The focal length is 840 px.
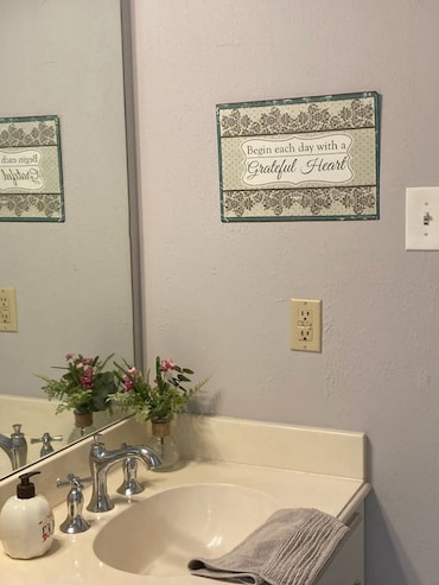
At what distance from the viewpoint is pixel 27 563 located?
1.42m

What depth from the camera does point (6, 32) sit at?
1.62 meters

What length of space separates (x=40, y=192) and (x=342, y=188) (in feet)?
2.06

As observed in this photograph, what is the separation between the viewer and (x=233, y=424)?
192 centimetres

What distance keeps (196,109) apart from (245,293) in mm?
427

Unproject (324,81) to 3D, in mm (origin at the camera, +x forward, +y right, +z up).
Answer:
(1742, 218, 439)

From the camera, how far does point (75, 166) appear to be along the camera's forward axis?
182 cm

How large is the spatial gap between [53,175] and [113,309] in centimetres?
35

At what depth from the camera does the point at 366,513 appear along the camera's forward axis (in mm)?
1818

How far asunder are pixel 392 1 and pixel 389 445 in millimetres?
910

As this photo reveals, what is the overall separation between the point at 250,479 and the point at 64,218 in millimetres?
688

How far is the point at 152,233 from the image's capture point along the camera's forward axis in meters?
1.99

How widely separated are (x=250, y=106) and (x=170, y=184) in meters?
0.27

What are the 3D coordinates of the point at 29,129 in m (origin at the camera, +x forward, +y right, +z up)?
(1.71, -0.39, 0.33)

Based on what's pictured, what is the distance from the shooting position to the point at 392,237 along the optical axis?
172 cm

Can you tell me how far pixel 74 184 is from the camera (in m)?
1.81

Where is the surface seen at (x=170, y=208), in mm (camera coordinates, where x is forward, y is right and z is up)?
(1949, -114, 196)

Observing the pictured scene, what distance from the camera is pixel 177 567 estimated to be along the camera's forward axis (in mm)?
1704
